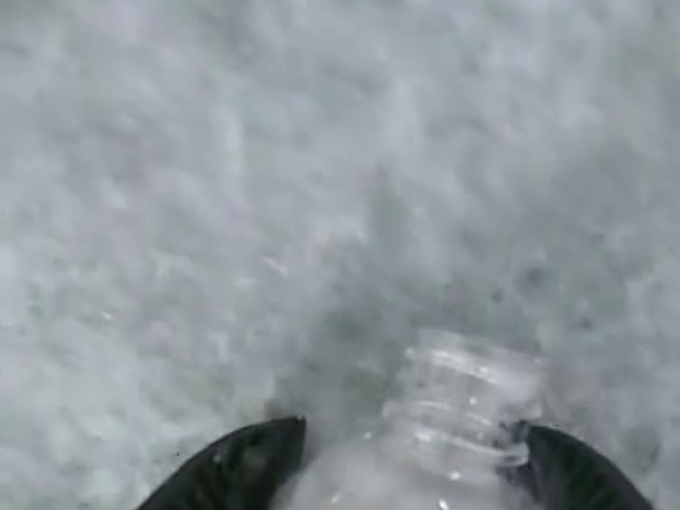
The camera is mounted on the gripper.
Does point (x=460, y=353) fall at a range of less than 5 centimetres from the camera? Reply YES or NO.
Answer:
NO.
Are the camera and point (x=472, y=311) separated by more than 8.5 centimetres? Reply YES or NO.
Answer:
YES.
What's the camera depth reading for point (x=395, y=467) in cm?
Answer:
11.8
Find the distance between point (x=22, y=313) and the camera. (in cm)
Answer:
12.3
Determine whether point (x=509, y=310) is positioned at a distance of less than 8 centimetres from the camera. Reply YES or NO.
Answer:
NO.
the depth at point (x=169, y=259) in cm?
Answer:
12.0
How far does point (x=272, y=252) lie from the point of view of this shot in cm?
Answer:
11.8
